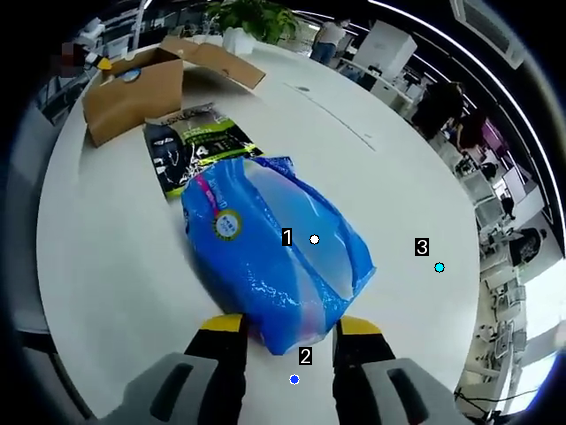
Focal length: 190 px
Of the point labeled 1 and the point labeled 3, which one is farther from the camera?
The point labeled 3

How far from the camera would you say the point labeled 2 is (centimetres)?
Roughly 11.2 cm

